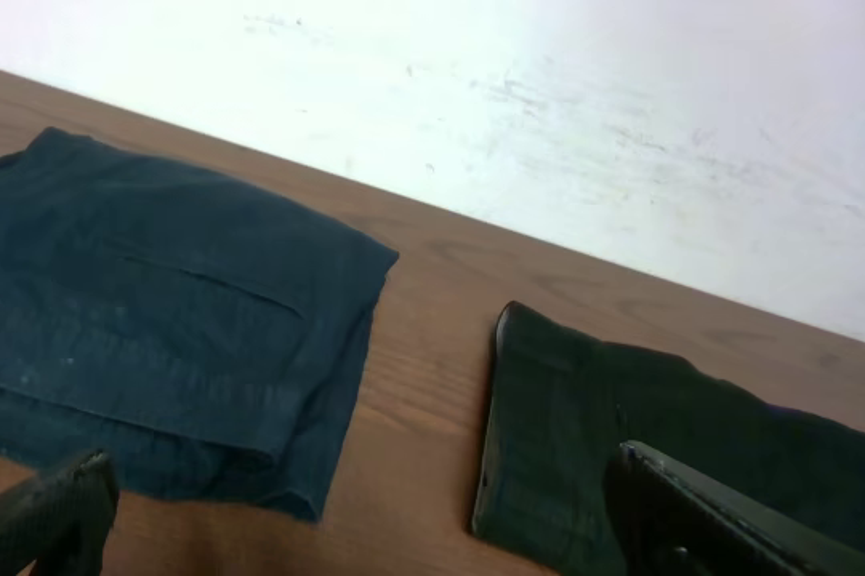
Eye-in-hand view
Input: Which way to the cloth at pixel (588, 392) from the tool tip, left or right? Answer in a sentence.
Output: The lateral correction needed for the cloth at pixel (588, 392) is to the right.
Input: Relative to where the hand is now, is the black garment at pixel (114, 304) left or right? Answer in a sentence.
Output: To center on the black garment at pixel (114, 304), the arm must translate left.
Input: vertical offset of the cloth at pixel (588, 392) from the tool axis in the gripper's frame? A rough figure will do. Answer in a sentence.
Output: The gripper's vertical error to the cloth at pixel (588, 392), expressed in its own frame, is 6 inches down.
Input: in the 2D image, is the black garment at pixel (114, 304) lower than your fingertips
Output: No.
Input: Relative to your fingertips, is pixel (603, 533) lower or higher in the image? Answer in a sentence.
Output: Pixel (603, 533) is lower in the image.
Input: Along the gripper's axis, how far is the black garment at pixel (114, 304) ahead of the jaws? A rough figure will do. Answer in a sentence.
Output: Counting only the direction the gripper points, the black garment at pixel (114, 304) is ahead of the jaw tips by 7 inches.
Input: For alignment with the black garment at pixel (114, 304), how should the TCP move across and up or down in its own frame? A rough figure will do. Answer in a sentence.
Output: The in-plane displacement from the gripper axis to the black garment at pixel (114, 304) amounts to 5 inches left and 2 inches down.
